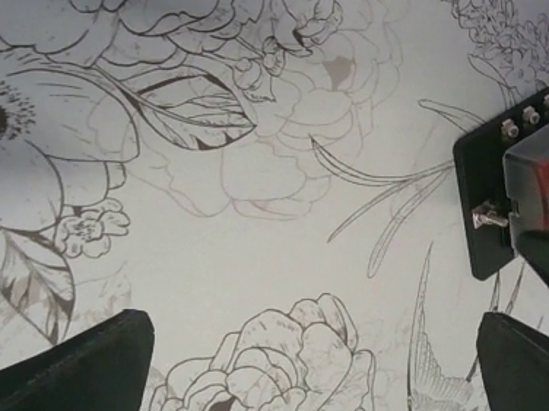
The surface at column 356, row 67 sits 23 cm from the camera.
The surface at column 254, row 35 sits 21 cm from the camera.
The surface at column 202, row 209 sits 22 cm from the camera.
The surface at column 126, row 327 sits 13 cm from the camera.
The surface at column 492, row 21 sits 26 cm from the camera.
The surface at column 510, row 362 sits 12 cm from the camera.
